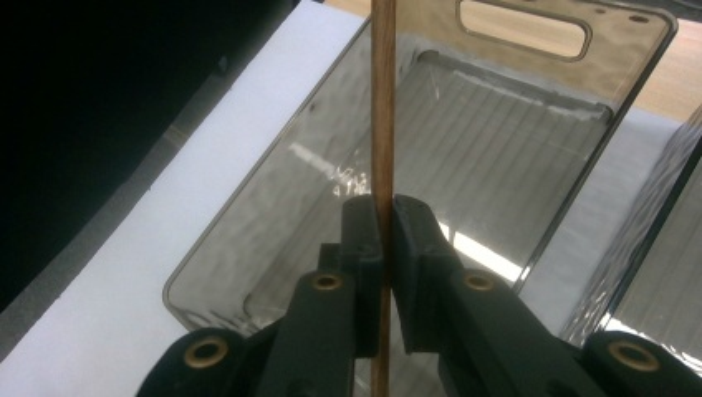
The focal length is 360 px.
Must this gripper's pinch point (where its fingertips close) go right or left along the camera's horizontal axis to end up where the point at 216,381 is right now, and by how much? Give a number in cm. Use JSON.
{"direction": "left", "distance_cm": 2.8}

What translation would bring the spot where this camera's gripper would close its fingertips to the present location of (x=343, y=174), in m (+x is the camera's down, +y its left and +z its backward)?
(-0.025, 0.014, -0.167)

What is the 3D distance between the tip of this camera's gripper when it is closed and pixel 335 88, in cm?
14.7

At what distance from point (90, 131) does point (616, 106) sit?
124.4cm

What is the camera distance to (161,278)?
0.978 feet

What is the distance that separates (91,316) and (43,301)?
1.201 metres

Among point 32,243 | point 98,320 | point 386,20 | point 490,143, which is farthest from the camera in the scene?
point 32,243

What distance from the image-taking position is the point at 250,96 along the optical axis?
0.341 meters

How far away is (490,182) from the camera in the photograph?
0.792 ft

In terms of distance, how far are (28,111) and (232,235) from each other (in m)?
1.023

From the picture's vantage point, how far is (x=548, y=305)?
207 mm

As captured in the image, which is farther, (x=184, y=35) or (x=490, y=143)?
(x=184, y=35)

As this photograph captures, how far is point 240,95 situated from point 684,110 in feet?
1.114

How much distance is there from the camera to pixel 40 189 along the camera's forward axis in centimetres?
102.4

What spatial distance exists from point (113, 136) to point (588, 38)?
1259 mm

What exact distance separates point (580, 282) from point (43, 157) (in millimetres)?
1257

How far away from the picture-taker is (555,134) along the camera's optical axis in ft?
0.786

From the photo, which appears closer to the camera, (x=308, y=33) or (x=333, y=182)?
(x=333, y=182)

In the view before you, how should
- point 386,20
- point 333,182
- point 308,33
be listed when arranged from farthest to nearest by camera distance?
point 308,33 > point 333,182 > point 386,20

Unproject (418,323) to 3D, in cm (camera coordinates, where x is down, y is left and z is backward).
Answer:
(2.6, -1.4, -7.5)

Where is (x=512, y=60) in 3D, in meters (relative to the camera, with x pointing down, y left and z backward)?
(-0.099, -0.116, -0.256)

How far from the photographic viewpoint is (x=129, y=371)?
275 millimetres

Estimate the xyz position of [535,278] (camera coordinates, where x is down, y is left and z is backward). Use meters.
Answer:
(0.048, -0.110, -0.214)

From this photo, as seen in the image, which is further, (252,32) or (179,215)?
(252,32)

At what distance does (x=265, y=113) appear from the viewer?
32.9cm

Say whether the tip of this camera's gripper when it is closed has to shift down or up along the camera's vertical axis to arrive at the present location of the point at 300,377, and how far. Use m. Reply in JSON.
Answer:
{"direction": "down", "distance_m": 0.017}

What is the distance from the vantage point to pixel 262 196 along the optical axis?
230 millimetres
